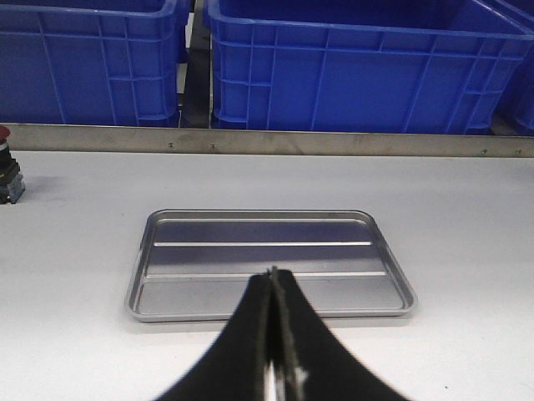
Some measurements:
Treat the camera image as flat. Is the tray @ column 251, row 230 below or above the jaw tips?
above
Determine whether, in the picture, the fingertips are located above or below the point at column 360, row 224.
below
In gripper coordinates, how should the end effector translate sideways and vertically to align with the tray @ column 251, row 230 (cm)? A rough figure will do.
left 2 / down 12
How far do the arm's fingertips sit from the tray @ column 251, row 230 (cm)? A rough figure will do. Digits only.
31
